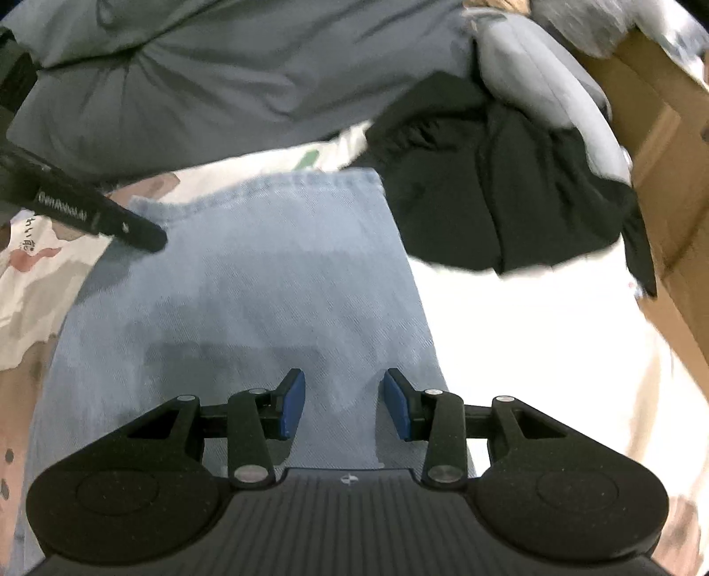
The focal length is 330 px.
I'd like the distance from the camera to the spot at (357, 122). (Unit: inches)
15.6 in

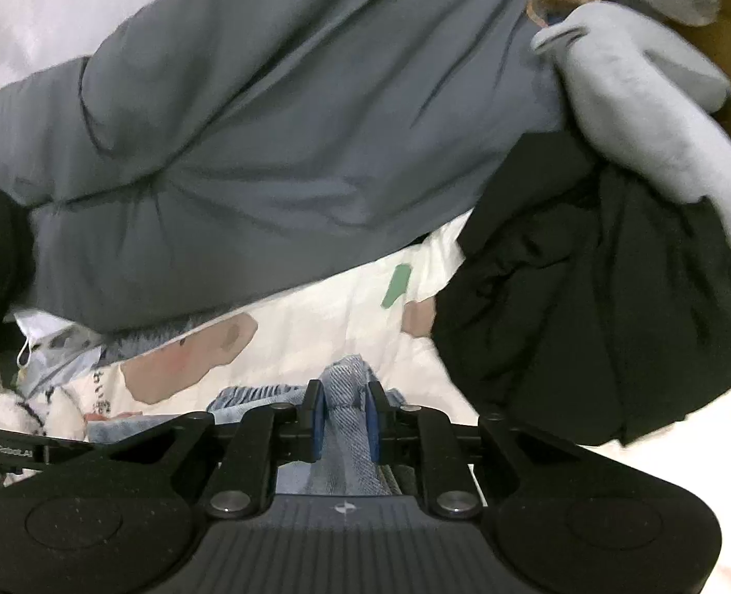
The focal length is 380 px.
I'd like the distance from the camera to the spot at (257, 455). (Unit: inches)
2.9 in

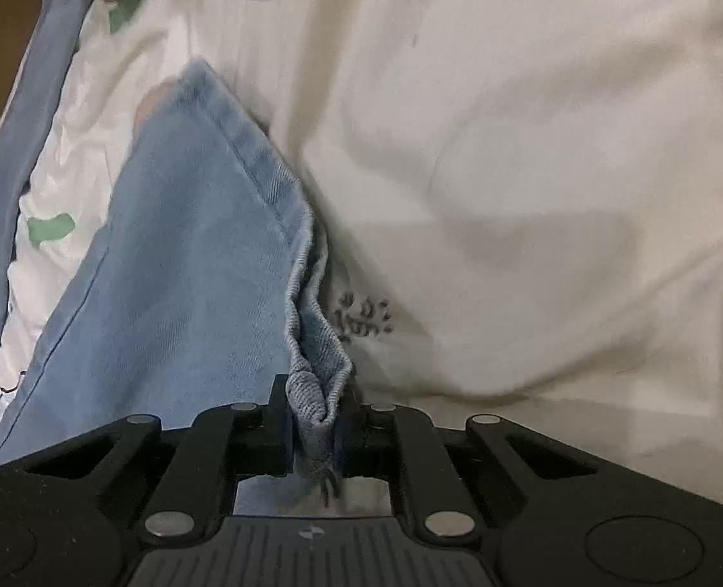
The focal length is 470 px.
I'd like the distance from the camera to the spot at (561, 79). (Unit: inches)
5.4 in

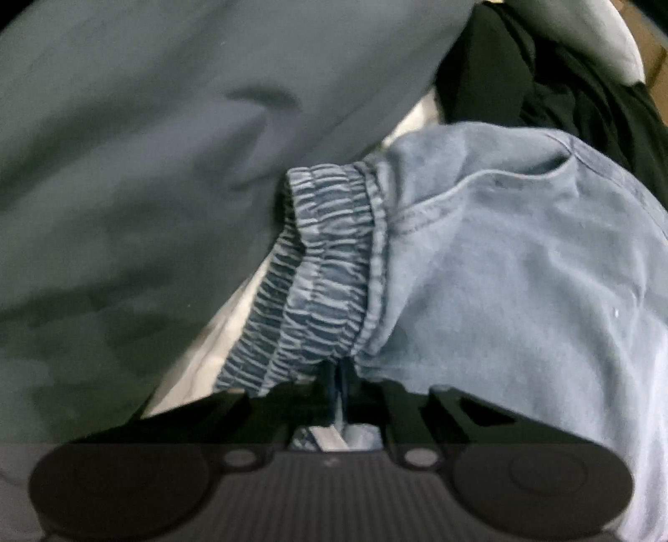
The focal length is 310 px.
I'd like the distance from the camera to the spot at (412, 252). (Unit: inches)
5.7 in

